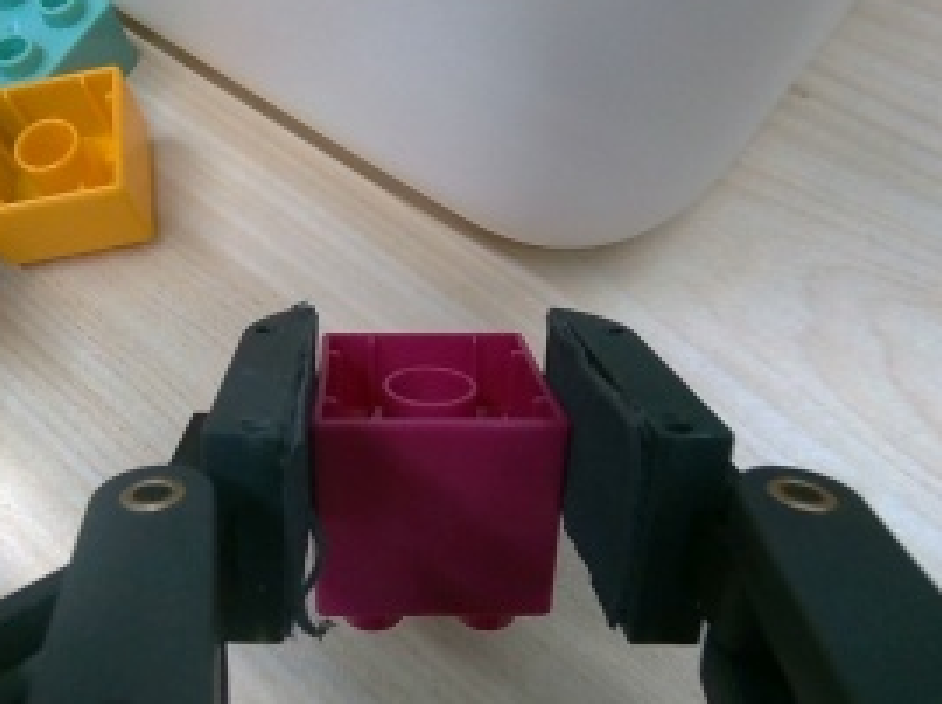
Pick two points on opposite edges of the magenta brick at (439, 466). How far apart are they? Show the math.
Physical size ~ 3.8 cm
Endpoints: (439, 334), (439, 614)
Size in pixels = 614 - 334 = 280 px
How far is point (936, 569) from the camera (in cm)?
12.5
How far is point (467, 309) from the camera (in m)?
0.15
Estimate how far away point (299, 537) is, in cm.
7.9
